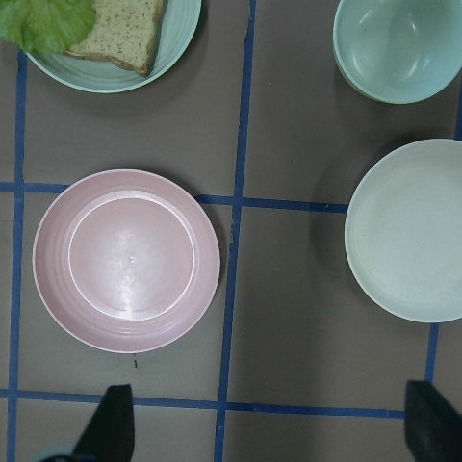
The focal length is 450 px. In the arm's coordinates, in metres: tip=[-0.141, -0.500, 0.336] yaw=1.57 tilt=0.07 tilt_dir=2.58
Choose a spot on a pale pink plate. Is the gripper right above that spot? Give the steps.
Pale pink plate: at (127, 262)
Where the gripper would land: (234, 265)
Error right in the picture ≈ -0.122 m
Error up in the picture ≈ 0.008 m
Picture right, in the arm's axes = (cos(yaw), sin(yaw)) = (cos(1.57), sin(1.57)) = (0.001, 1.000)
Picture up, in the arm's axes = (-sin(yaw), cos(yaw)) = (-1.000, 0.001)
Move = error right × picture right + error up × picture up = -0.122 × (0.001, 1.000) + 0.008 × (-1.000, 0.001) = (-0.008, -0.122) m
Goal = tip + move = (-0.141, -0.500) + (-0.008, -0.122) = (-0.149, -0.622) m
Length of the move = √((-0.008)² + (-0.122)²) = 0.122 m
Lined up (within 0.02 m)? 0.122 ≥ 0.02, so no
